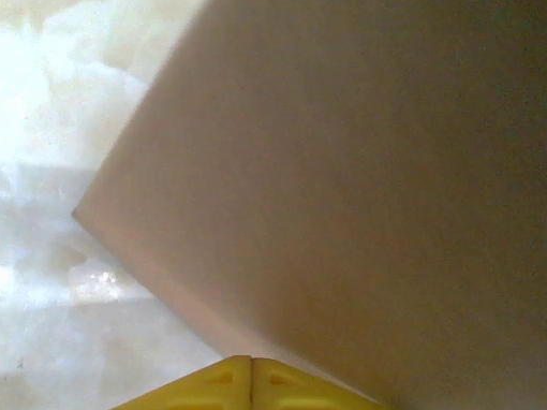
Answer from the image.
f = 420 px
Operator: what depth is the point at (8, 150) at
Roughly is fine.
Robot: 148 millimetres, roughly.
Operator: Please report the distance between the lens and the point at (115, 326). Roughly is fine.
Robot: 158 millimetres, roughly.
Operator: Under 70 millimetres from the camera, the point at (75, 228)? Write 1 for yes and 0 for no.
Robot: 0
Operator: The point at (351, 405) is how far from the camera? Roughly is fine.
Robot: The point at (351, 405) sits about 69 millimetres away.
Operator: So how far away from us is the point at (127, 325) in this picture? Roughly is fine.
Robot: 160 millimetres or so.
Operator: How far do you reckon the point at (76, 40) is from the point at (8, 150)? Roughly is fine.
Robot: Straight line: 51 millimetres.
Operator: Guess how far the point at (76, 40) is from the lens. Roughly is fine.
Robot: Its depth is about 164 millimetres.
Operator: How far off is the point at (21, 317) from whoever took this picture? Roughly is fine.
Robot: It's roughly 143 millimetres from the lens.
